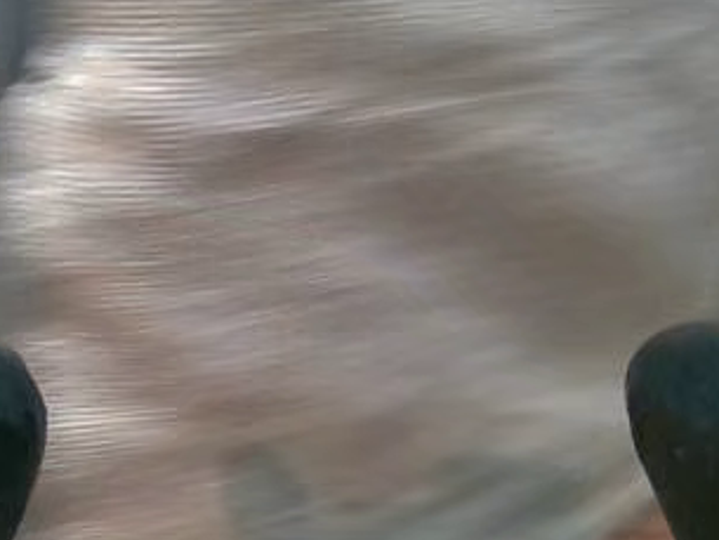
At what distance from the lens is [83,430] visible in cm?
23.2

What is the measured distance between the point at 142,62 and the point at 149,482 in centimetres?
11.1

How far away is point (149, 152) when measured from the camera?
0.209 meters

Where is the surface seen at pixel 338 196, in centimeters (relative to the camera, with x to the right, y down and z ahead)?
(-0.6, -1.8, 23.8)

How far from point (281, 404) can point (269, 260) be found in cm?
4.5

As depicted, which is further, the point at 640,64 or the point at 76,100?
the point at 640,64

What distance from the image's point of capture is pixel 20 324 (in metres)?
0.217

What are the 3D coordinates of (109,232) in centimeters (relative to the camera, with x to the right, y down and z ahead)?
(-5.7, -0.8, 21.3)

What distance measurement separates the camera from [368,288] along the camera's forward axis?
0.844ft

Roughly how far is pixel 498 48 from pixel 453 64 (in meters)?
0.016

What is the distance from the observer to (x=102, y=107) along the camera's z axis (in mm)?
200

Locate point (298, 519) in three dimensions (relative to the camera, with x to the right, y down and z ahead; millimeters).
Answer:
(-19, 74, 279)

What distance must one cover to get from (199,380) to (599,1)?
151 mm

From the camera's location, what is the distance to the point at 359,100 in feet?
0.756

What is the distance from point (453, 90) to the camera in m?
0.248

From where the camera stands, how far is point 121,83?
0.656ft

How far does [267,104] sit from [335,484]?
121 millimetres

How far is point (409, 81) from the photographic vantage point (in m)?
0.238

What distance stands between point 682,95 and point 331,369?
0.149 meters

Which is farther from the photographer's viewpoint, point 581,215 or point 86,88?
point 581,215

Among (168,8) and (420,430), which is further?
(420,430)
